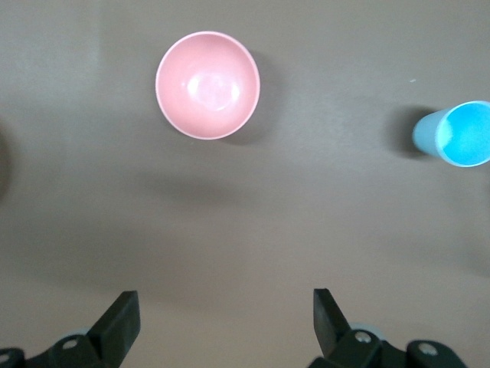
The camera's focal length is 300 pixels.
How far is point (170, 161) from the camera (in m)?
0.46
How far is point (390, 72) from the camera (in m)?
0.41
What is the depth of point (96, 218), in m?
0.49
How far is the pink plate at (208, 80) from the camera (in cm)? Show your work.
True size: about 13.7 cm
Edges: (170, 48), (245, 123)
Size in the image = sqrt((245 - 170)^2 + (123 - 48)^2) = 106 px
Depth = focal length * true size / size in the image = 300 * 13.7 / 106 = 38.8 cm
